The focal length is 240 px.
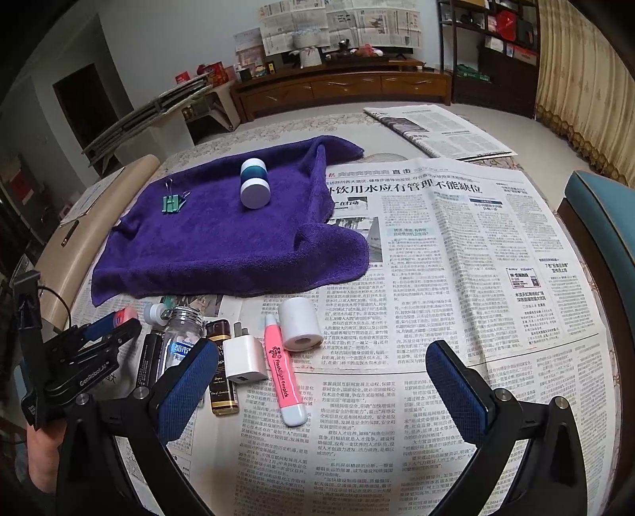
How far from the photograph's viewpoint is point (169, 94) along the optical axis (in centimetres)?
90.9

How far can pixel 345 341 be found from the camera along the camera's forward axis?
0.18m

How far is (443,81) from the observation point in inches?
53.95

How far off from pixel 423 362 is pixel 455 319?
0.147 ft

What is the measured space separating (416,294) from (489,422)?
0.469ft

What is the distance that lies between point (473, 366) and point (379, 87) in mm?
2093

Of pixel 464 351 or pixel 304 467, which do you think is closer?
pixel 304 467

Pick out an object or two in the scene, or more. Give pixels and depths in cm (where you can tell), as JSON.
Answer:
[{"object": "pink pen", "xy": [284, 385], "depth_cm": 15.5}, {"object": "white roll", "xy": [300, 324], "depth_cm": 16.4}, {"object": "white charger", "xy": [244, 357], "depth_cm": 15.6}, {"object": "teal chair", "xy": [603, 222]}]

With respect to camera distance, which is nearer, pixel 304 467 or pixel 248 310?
pixel 304 467

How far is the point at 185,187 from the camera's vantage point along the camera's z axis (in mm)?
354

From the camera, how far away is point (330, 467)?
0.411 feet

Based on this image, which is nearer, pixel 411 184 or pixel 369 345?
pixel 369 345

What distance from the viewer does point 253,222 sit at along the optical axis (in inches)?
10.60

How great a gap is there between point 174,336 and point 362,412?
154 mm

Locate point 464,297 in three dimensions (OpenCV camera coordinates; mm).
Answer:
(119, 22, 179)

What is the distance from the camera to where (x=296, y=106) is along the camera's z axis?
1720mm

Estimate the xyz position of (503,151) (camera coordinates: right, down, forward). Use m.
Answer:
(0.315, -0.207, 0.300)

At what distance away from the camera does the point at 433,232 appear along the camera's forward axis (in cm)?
22.5
